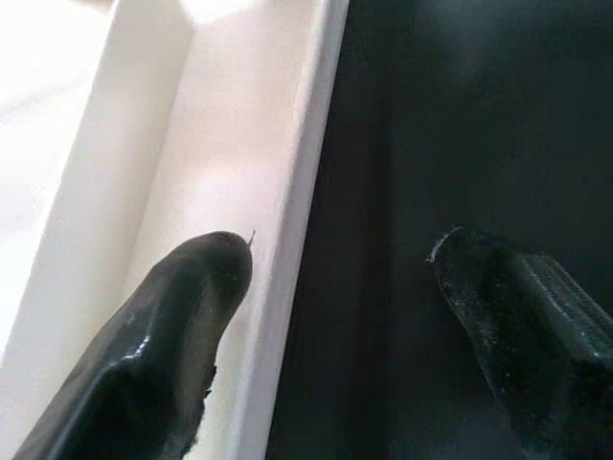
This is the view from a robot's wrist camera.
[request] Can you tell how far the spot at pixel <455, 129> is from the camera?
[reply] 125 millimetres
[request] Tell me how far into the scene the spot at pixel <147, 155> sits, measured from the camera.
[reply] 161 millimetres
[request] Report the depth value at the spot at pixel <594, 262>.
[reply] 97 millimetres
[request] Estimate the distance that separates the spot at pixel <147, 155> and the spot at pixel <249, 174>.
[reply] 52 millimetres
[request] Could you estimate how far the spot at pixel <478, 56> is from the camera?
[reply] 132 millimetres
[request] depth of the spot at pixel <59, 203>
[reply] 123 millimetres
[request] Work out how far the spot at pixel <249, 174> is from the camera's viewpoint.
[reply] 140 millimetres
